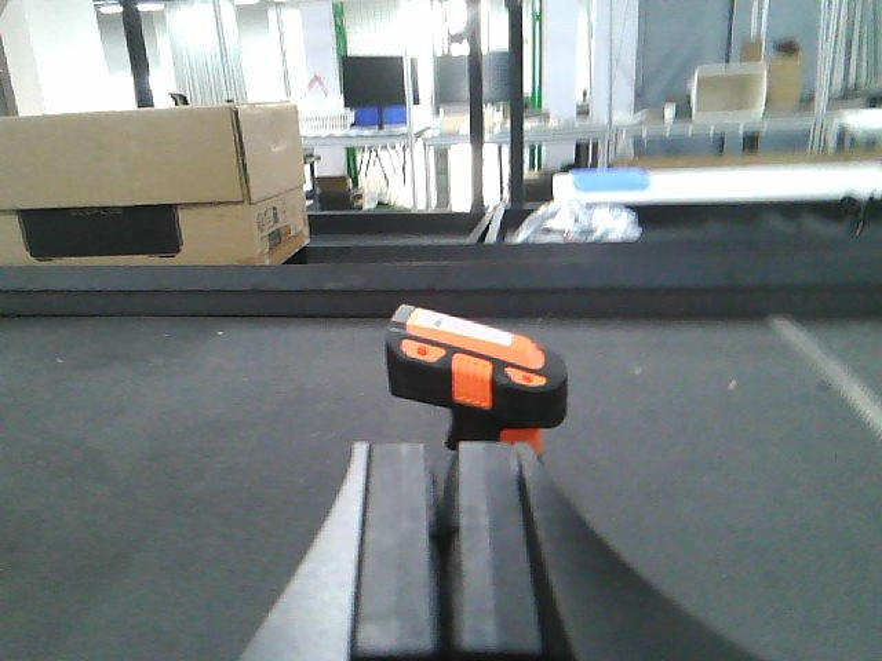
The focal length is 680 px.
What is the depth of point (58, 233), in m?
1.027
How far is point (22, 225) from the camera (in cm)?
102.5
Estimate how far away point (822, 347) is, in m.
0.801
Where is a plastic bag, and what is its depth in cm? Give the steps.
Position in the image: (561, 221)
Endpoints: (525, 221), (637, 219)
Size in pixels = sqrt((637 - 525)^2 + (221 - 219)^2) = 112 px
Physical size ≈ 27.7 cm
Distance = focal length * physical size / size in pixels = 680 * 27.7 / 112 = 168.2 cm
